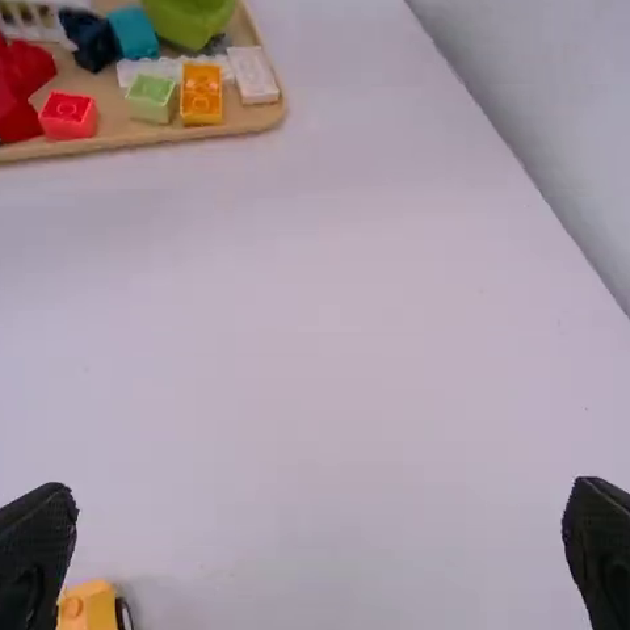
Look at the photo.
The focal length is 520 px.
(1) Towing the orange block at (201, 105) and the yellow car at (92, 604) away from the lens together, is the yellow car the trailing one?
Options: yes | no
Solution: yes
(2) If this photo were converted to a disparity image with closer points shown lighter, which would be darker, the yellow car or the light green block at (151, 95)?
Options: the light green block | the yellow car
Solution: the light green block
